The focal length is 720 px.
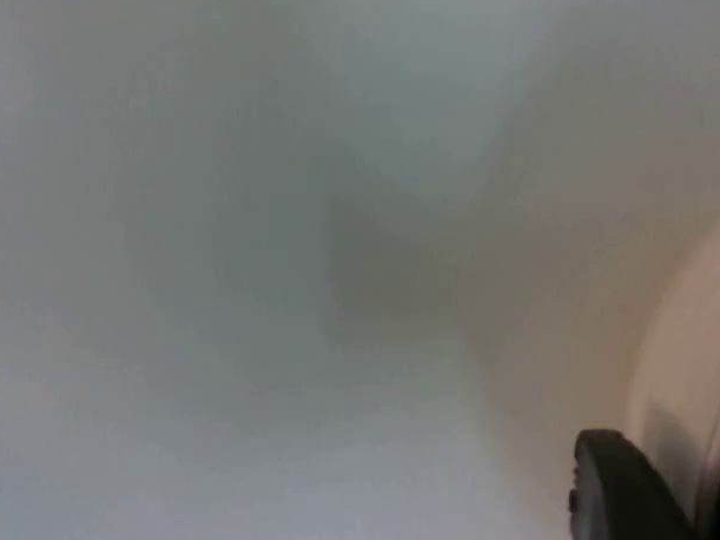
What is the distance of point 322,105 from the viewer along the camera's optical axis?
0.479 feet

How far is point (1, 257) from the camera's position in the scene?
136mm

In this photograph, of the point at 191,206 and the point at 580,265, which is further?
the point at 580,265

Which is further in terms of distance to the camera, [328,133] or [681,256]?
[681,256]

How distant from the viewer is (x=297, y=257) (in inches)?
5.84

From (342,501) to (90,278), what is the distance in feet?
0.230

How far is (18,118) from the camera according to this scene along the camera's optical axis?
134 millimetres

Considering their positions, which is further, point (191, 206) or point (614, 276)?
point (614, 276)

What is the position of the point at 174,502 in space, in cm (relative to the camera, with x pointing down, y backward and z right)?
(4.8, -14.9, -3.8)

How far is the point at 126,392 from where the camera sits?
0.144 metres

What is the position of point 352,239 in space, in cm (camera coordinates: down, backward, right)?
(-0.6, -15.1, -0.1)

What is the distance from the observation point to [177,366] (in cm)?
14.5

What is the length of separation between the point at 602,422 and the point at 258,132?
0.334 feet

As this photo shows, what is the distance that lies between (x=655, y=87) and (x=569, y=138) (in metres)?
0.023

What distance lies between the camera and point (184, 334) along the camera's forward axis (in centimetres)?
14.5

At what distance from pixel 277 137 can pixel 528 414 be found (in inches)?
3.27

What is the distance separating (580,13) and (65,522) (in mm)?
149

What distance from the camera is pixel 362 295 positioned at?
15.2cm

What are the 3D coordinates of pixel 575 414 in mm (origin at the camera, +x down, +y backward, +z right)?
(33, -167, 50)

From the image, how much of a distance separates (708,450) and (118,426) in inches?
4.19

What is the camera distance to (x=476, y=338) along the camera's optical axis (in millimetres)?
159
